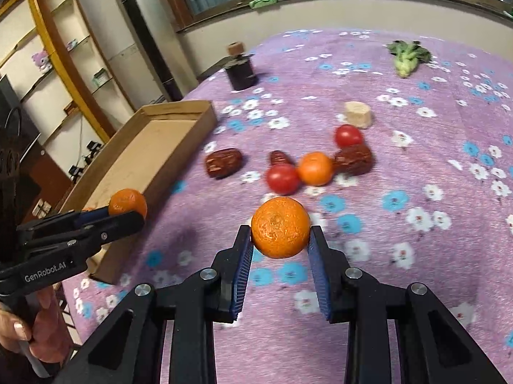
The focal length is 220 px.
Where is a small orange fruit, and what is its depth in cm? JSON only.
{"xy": [279, 225], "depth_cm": 10.9}
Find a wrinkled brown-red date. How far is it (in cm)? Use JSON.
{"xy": [223, 162], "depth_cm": 24.4}
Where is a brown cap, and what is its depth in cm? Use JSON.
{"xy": [235, 48], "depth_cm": 36.7}
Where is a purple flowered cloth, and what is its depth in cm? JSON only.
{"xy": [458, 208], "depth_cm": 15.1}
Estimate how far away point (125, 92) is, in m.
1.539
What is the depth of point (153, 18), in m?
1.269
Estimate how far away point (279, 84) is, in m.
0.379
